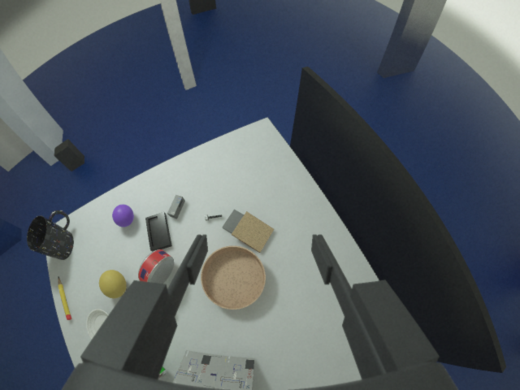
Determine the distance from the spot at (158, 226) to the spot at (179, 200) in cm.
8

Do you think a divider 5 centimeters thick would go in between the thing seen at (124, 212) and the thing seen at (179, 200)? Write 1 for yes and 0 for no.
1

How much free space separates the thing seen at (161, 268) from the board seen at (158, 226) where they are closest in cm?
2

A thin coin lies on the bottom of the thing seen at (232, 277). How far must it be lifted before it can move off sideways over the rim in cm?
3

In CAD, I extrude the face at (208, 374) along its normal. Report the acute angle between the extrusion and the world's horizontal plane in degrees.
33

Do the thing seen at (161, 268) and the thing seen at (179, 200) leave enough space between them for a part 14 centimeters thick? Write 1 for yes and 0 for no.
0

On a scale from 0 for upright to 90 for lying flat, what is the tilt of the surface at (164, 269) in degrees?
0

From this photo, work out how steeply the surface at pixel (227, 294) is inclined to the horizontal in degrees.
0

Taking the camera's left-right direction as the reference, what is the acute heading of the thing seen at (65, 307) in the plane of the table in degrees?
60

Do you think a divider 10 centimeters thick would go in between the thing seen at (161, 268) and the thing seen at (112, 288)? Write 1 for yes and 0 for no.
0

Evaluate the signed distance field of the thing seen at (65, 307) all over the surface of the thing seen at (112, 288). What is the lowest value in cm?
16

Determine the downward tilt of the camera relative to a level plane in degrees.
65

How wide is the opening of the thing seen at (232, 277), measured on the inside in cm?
13

